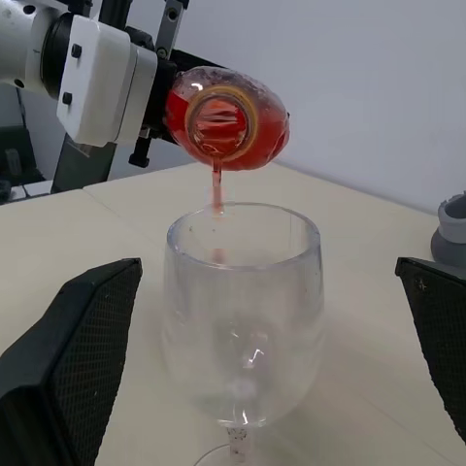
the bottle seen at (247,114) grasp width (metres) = 0.060
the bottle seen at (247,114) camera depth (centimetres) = 17.1
